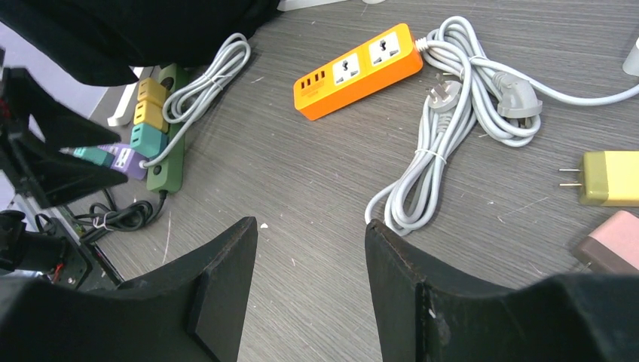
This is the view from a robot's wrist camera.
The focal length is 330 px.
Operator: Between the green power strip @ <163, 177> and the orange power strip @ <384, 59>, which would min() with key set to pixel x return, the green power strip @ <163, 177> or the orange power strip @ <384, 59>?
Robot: The green power strip
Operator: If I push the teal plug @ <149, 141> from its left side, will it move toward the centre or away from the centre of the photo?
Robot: Toward the centre
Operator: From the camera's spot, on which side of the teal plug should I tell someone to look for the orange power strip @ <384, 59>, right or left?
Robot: Right
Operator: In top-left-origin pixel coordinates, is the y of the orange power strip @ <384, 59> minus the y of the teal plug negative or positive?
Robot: Negative
